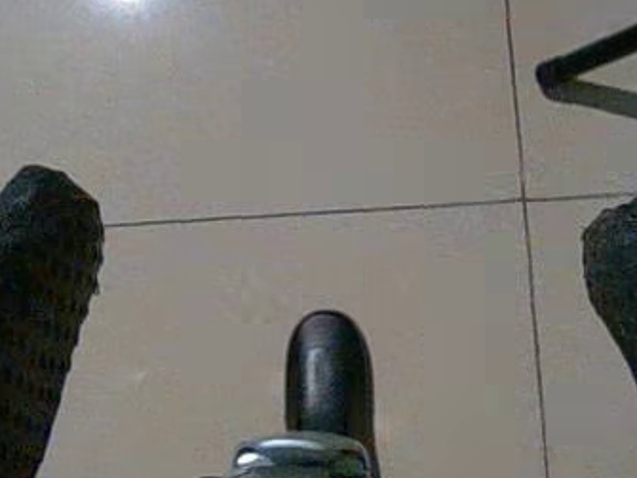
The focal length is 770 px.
The camera sees the spot at column 514, row 402 at a depth of 662 mm.
Looking at the spot at column 44, row 372 and the spot at column 234, row 273, what sits nearer the lens is the spot at column 44, row 372.
In this image, the depth of the spot at column 508, row 378 is roughly 663 mm.
The spot at column 390, row 338 has a depth from the camera of 672 mm.
The spot at column 531, row 277 has a depth from the camera of 663 mm.
The spot at column 183, row 98 has a depth from the camera of 679 mm.
